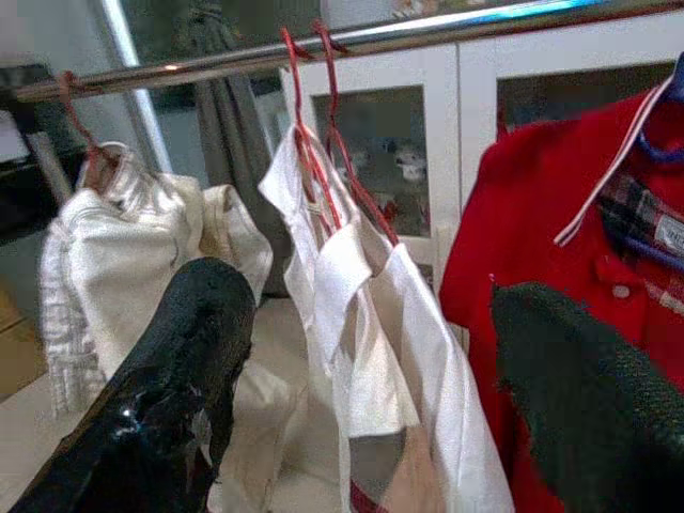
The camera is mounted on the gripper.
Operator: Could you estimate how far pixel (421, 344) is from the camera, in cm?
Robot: about 27.8 cm
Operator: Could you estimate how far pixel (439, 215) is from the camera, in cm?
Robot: about 90.8 cm
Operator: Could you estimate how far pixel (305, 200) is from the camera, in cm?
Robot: about 38.4 cm
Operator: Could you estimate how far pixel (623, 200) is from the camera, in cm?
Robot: about 32.3 cm
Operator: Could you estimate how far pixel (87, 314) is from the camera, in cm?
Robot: about 40.5 cm
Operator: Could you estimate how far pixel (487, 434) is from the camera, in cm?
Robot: about 26.4 cm
